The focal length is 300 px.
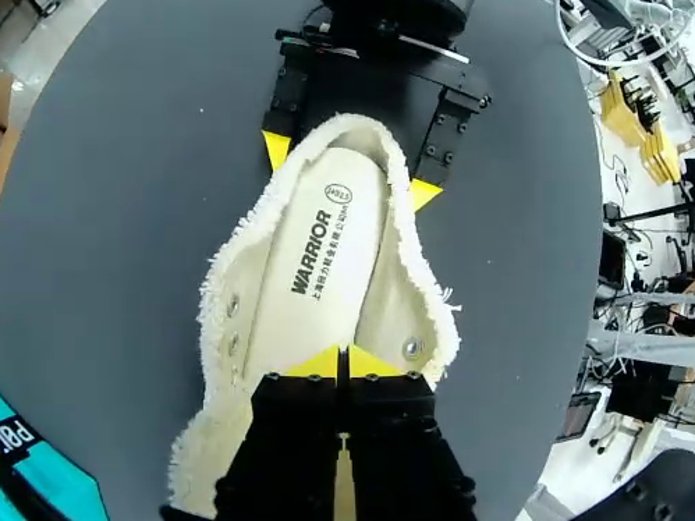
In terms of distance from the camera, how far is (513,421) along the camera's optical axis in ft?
0.693

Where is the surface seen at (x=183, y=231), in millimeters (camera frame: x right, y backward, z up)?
(-116, -185, 19)

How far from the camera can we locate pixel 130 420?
0.551 feet

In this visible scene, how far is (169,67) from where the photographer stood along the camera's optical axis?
0.187 metres

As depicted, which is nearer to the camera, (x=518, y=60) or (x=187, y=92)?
(x=187, y=92)

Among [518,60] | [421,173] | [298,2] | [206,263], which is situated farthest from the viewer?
[518,60]

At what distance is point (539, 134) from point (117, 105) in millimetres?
411

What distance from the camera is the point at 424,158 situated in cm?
16.2

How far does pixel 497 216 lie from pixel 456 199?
0.136 ft

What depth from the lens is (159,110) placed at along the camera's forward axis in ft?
0.606

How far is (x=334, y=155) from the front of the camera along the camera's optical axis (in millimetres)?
175

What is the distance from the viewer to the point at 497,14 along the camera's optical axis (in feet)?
0.797

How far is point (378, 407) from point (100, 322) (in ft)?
0.750

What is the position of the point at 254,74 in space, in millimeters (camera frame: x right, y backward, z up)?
(-77, -197, 151)

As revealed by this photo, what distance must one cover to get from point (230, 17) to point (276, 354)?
11.76 inches

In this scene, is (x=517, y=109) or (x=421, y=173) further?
(x=517, y=109)

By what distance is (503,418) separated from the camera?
210 mm

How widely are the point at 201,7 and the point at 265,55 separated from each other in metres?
0.122

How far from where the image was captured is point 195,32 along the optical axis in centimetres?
19.1

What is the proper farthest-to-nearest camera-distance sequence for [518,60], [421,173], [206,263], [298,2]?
[518,60] → [298,2] → [206,263] → [421,173]

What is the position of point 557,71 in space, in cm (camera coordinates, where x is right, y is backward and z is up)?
(27.7, -24.9, 23.9)

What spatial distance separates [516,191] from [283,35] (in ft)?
0.720
